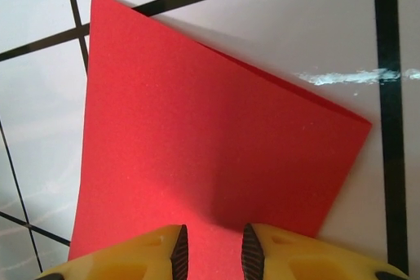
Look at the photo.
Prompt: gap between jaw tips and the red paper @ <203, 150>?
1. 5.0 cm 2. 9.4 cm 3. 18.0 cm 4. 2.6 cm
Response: 4. 2.6 cm

